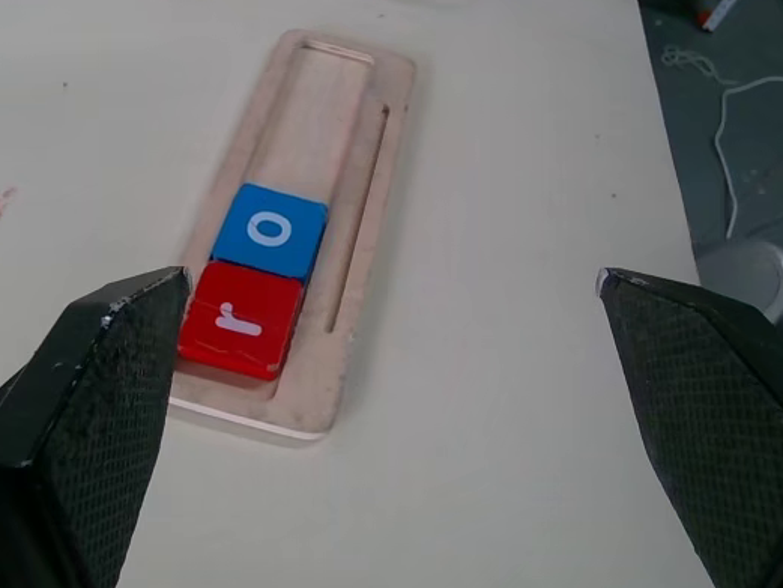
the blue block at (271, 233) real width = 3 cm.
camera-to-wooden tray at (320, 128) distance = 23 cm.
